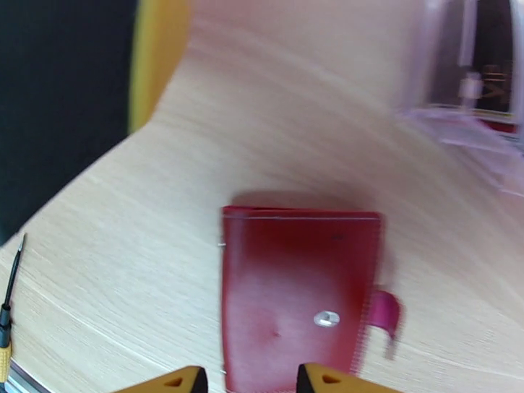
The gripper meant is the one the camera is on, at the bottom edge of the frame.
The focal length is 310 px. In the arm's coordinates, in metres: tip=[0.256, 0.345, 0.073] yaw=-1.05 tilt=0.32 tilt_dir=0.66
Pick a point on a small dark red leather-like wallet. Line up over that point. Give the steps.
Small dark red leather-like wallet: pixel (301, 298)
Going straight down, the gripper lands at: (258, 312)
Offset right in the image: about 0.020 m
Offset up in the image: about 0.007 m
Image right, in the arm's axes = (cos(yaw), sin(yaw)) = (cos(-1.05), sin(-1.05)) = (0.498, -0.867)
Image up, in the arm's axes = (-sin(yaw), cos(yaw)) = (0.867, 0.498)
Move = offset right * image right + offset up * image up = 0.020 * (0.498, -0.867) + 0.007 * (0.867, 0.498) = (0.016, -0.014) m
New position = tip + move = (0.256, 0.345) + (0.016, -0.014) = (0.272, 0.331) m
Distance to move = sqrt(0.016^2 + (-0.014)^2) = 0.021 m
Lined up before the move (within 0.02 m)? 0.021 >= 0.02, so no
